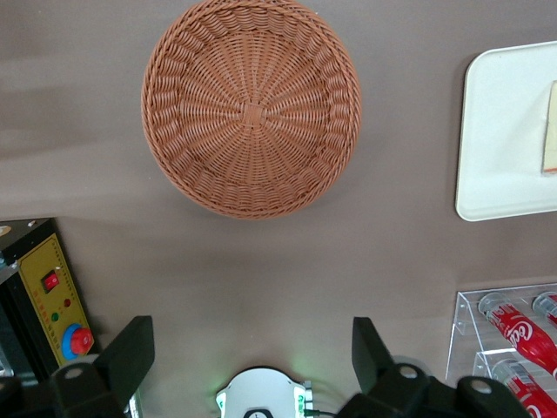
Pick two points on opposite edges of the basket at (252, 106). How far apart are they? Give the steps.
Physical size ~ 28.7 cm
Edges: (142, 109), (360, 109)
Size in the image = 360 - 142 = 218 px
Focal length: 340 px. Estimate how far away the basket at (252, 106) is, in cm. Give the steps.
Distance = focal length * physical size / size in the image = 340 * 28.7 / 218 = 44.8 cm
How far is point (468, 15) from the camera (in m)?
0.462
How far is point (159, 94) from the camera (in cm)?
44.8
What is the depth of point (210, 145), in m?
0.504
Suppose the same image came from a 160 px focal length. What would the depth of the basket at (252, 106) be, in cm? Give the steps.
Distance = focal length * physical size / size in the image = 160 * 28.7 / 218 = 21.1 cm
